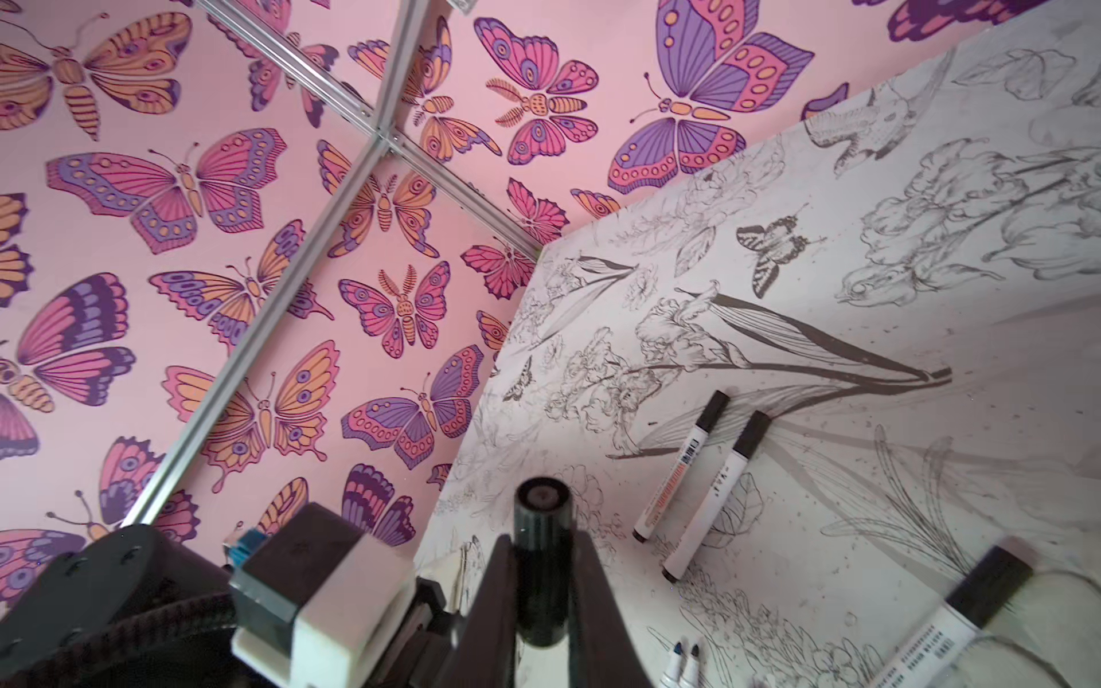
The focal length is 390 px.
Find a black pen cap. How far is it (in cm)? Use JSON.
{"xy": [720, 399], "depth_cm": 32.5}
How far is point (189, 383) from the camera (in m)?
0.601
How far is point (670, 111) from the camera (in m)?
0.481
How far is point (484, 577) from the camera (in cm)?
7.8
